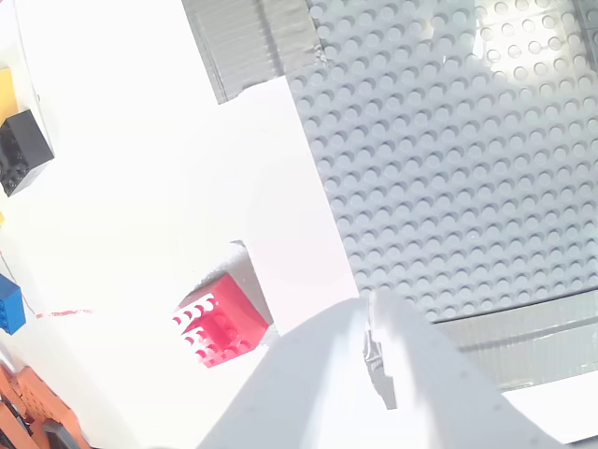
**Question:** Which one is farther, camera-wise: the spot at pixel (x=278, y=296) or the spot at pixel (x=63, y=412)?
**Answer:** spot at pixel (x=63, y=412)

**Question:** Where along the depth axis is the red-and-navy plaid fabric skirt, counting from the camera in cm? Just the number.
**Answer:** red-and-navy plaid fabric skirt not found

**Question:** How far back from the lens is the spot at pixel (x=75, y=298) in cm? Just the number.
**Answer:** 26.3

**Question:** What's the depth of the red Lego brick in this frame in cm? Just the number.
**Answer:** 21.3

